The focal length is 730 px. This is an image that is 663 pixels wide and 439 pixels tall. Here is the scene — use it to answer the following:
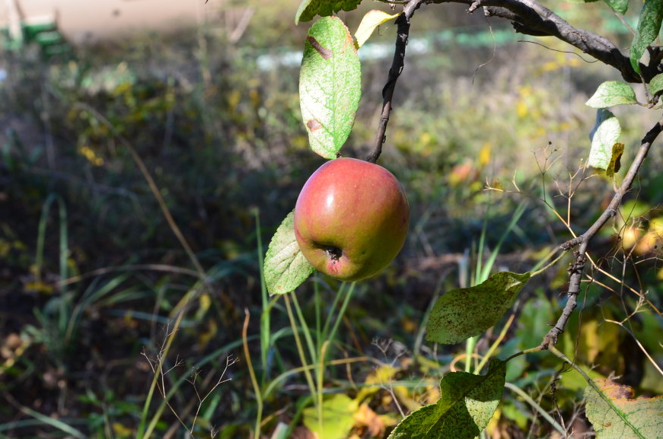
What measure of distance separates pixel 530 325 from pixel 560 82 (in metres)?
3.38

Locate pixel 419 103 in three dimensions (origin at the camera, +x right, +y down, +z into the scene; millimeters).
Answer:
(546, -726, 4581)

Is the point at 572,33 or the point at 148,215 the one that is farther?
the point at 148,215

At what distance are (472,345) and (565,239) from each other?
0.83 metres

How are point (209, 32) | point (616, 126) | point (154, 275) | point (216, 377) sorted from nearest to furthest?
point (616, 126) < point (216, 377) < point (154, 275) < point (209, 32)

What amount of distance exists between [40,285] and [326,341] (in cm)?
148

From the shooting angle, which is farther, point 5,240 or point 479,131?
point 479,131

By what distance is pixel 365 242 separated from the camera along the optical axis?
59 cm

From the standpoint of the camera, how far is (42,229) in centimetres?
234

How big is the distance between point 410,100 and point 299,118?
4.70 ft

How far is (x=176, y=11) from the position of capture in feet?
22.4

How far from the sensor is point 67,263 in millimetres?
2462

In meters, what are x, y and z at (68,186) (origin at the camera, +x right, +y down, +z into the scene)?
(-1.01, -0.13, 2.82)

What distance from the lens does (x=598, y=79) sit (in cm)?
484

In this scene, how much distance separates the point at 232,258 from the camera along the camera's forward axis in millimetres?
2181

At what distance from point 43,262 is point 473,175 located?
69.5 inches

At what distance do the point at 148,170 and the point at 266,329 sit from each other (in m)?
1.60

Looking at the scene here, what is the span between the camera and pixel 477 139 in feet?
12.5

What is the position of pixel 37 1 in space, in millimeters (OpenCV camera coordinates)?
(-2761, -2045, 6933)

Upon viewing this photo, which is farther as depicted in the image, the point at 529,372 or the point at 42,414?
the point at 42,414

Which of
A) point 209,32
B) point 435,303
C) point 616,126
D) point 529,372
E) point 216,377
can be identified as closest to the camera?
point 435,303

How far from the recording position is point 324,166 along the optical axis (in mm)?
620

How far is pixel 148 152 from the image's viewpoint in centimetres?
309
